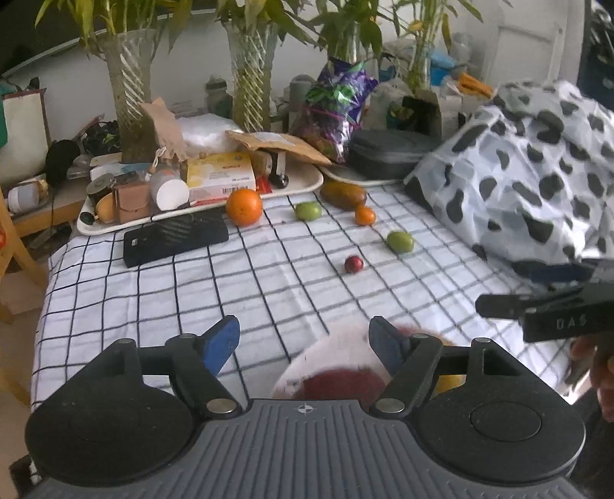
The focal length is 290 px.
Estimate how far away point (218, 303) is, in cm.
29.0
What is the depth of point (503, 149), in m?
0.431
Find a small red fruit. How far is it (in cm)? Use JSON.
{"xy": [353, 264], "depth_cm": 33.1}
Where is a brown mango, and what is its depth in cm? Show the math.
Pixel: (342, 195)
Edge pixels: (320, 189), (365, 201)
Apparent span = sqrt((365 - 320)^2 + (201 - 189)^2) = 47 px
Actual span ≈ 7.6 cm
Depth = focal length * actual span / apparent span = 290 * 7.6 / 47 = 46.9 cm
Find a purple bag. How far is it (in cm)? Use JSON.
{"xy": [334, 111], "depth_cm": 47.1}
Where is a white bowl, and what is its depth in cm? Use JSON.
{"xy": [330, 353], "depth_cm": 23.1}
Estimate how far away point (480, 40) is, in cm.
85.3
